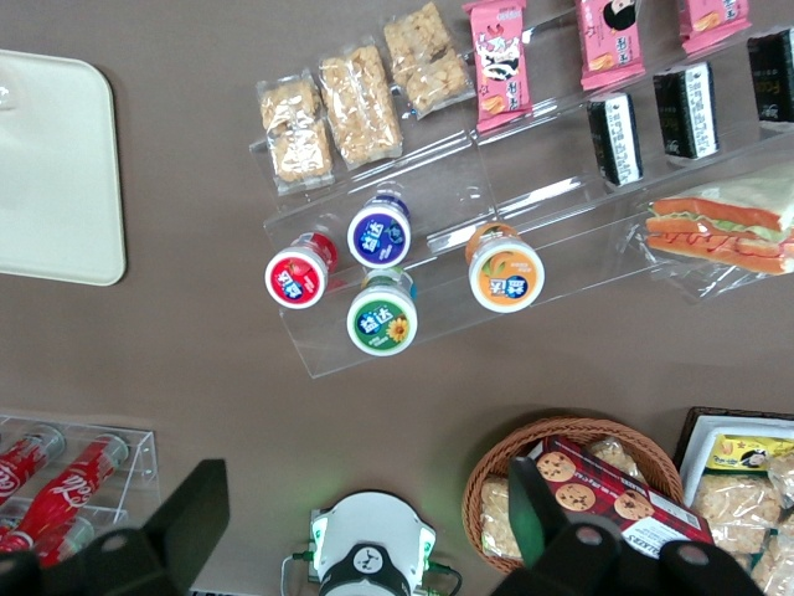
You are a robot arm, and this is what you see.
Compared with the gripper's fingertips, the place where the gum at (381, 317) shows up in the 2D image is higher.
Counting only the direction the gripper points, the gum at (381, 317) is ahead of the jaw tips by 22 cm.
